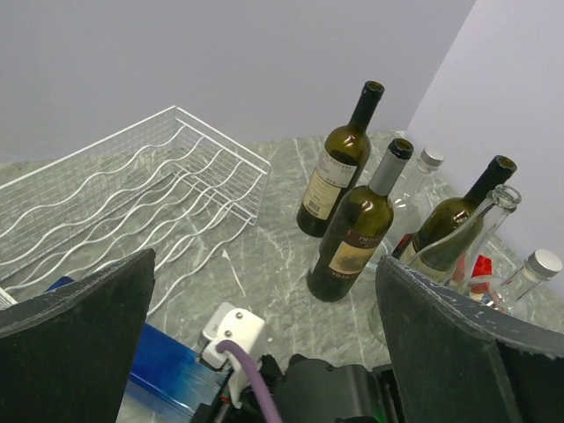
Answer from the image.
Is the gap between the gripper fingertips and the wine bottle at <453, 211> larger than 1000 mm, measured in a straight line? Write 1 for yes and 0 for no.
0

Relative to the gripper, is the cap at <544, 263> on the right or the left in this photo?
right

